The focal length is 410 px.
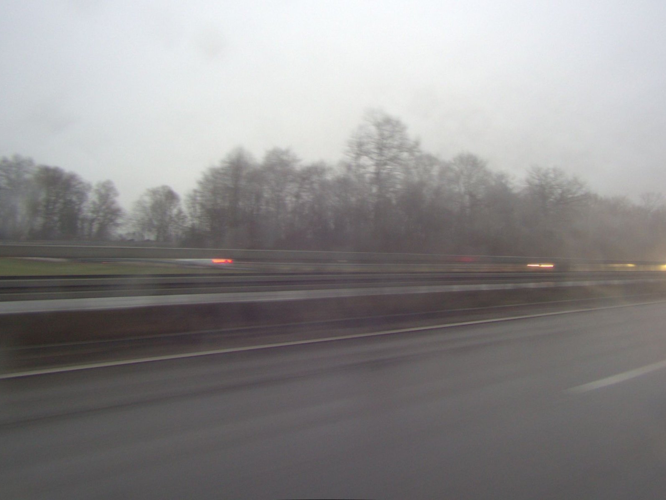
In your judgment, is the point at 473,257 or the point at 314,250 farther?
the point at 473,257

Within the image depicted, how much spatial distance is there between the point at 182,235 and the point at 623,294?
16.6 m

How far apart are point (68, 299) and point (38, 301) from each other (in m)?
0.42

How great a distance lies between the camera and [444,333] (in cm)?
748

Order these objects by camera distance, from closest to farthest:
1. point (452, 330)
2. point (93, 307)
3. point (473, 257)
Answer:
point (93, 307), point (452, 330), point (473, 257)

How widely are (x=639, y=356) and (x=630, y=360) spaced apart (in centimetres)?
38

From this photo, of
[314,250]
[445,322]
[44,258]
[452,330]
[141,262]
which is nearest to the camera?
[44,258]

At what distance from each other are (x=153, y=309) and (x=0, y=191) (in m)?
2.92

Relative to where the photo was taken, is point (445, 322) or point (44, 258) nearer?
point (44, 258)

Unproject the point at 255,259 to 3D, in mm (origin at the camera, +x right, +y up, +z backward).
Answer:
(-1651, -191, -8716)

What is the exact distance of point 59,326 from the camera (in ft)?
20.4

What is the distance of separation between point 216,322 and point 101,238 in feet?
7.85

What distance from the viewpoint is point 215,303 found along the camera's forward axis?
839 cm

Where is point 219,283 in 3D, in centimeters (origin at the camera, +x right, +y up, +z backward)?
(-223, -62, -798)

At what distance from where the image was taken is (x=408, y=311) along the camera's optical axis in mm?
9489

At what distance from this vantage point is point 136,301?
7.42 m

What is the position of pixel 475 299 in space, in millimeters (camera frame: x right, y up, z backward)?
(3834, -1281, -11012)

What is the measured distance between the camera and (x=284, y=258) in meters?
8.97

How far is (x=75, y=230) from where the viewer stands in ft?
22.2

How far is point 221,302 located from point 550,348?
6.07 m

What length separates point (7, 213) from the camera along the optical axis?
6.23 metres

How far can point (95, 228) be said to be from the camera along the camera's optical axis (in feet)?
22.8
